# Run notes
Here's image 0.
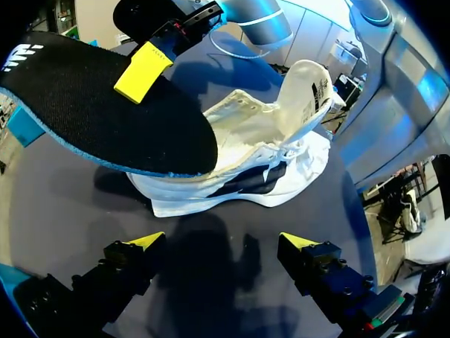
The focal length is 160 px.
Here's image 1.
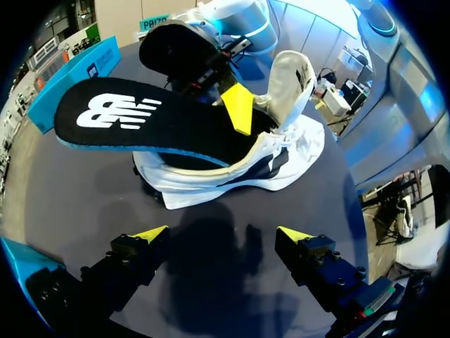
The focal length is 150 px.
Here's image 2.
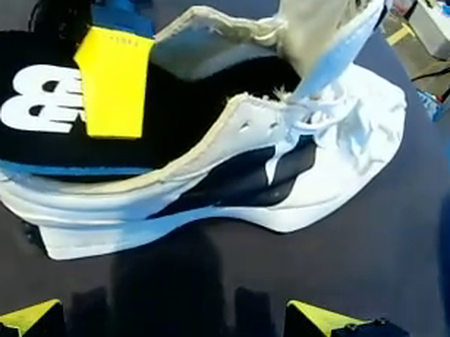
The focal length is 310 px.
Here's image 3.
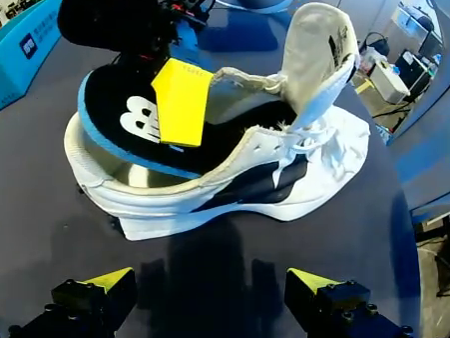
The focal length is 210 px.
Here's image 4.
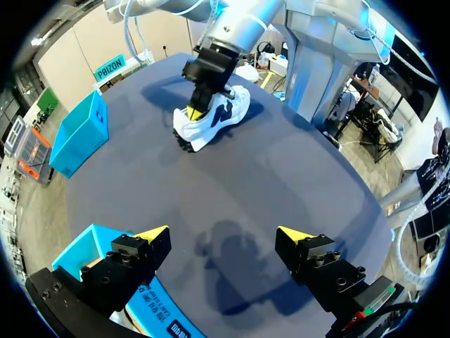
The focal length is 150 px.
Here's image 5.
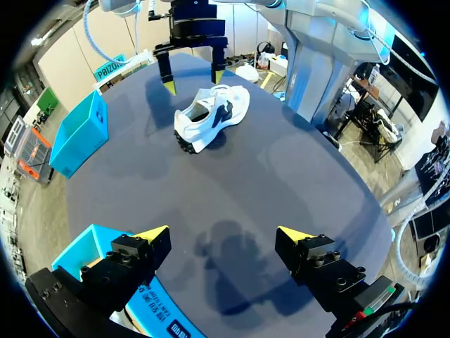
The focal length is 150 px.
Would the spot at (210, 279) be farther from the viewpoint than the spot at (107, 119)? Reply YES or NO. NO
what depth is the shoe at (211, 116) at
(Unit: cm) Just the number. 35.6
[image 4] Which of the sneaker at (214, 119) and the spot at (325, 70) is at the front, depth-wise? sneaker at (214, 119)
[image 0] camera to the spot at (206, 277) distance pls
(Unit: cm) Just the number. 16.0
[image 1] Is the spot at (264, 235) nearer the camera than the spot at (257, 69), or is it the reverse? spot at (264, 235)
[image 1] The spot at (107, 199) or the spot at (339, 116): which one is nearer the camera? spot at (107, 199)
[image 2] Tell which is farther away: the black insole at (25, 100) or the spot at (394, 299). spot at (394, 299)
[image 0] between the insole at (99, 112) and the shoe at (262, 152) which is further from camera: shoe
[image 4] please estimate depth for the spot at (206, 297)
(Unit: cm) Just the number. 24.0
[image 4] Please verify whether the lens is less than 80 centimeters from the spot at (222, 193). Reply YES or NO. YES
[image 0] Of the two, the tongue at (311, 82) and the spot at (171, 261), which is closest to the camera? tongue at (311, 82)
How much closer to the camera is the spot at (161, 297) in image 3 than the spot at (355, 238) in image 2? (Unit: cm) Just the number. 6.0
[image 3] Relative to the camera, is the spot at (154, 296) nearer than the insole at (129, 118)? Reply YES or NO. NO
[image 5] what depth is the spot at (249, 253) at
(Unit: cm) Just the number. 28.4
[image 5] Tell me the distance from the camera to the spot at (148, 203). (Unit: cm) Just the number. 34.5
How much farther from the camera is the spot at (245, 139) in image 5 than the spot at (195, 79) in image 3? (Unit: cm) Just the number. 32.2
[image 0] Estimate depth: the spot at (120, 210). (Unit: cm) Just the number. 18.2
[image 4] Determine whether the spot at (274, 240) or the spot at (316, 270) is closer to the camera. spot at (316, 270)
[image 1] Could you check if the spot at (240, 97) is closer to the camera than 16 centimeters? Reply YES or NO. YES
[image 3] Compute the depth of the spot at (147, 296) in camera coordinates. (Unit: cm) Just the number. 16.0
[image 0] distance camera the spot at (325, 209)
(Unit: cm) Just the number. 22.5
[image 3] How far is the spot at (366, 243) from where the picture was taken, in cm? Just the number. 20.1
